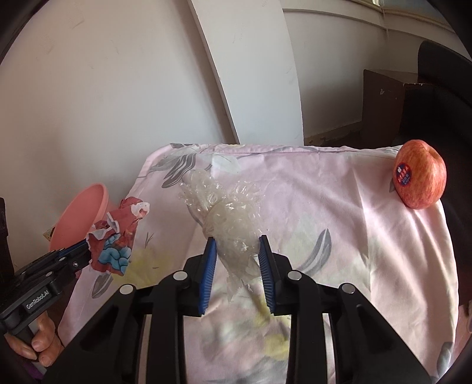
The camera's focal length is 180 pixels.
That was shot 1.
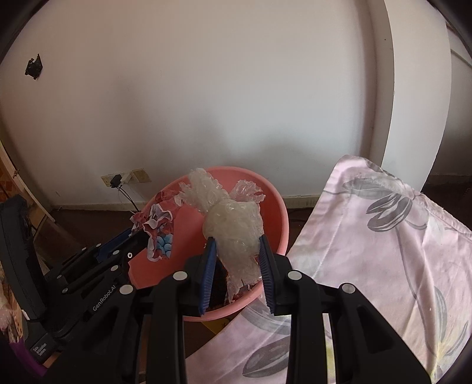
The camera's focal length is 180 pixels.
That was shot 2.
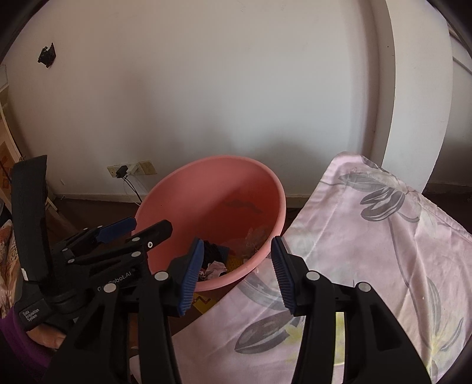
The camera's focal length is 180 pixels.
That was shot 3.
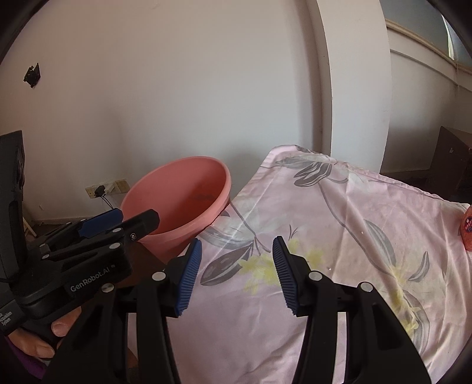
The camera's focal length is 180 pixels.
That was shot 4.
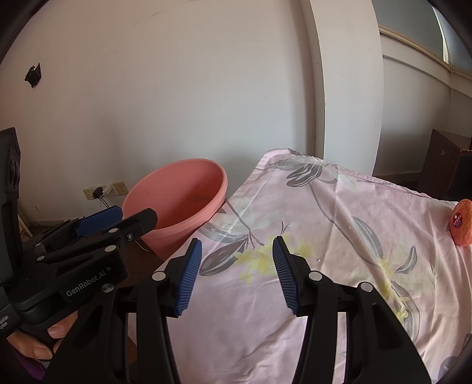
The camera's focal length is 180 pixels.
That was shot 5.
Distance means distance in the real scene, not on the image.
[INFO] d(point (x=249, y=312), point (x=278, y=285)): 1.9 inches
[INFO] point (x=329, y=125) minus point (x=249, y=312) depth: 14.9 inches
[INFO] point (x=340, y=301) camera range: 2.4 inches
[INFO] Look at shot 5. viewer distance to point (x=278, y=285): 7.6 inches
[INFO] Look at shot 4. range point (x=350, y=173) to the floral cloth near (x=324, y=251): 6.3 inches
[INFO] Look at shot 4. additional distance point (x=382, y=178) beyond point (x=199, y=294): 2.6 inches
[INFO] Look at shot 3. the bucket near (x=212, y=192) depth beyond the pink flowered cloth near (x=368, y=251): 7.4 inches
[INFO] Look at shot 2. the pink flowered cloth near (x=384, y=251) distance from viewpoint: 6.2 inches
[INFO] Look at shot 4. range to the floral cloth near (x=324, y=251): 8.0 inches
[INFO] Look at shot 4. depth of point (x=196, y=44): 18.3 inches
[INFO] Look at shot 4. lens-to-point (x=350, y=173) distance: 10.9 inches
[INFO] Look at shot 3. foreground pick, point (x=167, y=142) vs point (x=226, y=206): point (x=226, y=206)
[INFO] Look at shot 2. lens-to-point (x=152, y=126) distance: 24.6 inches
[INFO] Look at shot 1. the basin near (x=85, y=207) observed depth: 13.7 inches
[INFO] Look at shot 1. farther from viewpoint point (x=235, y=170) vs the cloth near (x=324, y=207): point (x=235, y=170)
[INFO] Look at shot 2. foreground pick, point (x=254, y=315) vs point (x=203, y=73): point (x=254, y=315)
